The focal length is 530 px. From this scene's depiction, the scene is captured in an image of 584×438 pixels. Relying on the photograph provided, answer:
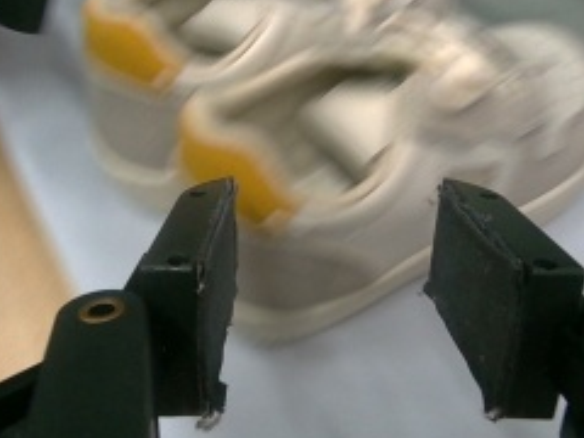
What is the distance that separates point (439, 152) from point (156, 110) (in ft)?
0.235

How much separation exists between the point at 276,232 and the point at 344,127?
3.6 cm

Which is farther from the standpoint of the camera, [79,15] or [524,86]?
[79,15]

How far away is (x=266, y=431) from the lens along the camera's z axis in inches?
5.81

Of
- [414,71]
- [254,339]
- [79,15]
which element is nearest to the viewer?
[414,71]

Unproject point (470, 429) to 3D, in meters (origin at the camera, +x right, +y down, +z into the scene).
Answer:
(0.049, 0.058, 0.147)

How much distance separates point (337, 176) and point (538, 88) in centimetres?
7.2

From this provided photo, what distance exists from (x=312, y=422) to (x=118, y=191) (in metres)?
0.111

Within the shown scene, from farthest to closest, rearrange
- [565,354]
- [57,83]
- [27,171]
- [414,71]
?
[57,83], [27,171], [414,71], [565,354]

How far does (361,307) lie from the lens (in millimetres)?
165

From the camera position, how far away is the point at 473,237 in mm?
79

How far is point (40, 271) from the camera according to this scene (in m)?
0.179

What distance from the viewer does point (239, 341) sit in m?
0.163

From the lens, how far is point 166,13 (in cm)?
17.9

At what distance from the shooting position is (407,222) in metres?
0.123

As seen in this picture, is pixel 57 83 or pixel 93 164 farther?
pixel 57 83

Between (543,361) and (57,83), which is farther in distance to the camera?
(57,83)

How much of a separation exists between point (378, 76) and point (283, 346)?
84 millimetres

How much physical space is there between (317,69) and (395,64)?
2.0cm

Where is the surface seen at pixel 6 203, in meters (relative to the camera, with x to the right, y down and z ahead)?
(-0.108, -0.006, 0.198)

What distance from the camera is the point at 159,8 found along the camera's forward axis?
0.179 metres

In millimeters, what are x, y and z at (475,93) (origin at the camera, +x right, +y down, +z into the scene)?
(44, -30, 127)

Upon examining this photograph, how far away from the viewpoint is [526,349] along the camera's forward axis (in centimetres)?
6.8
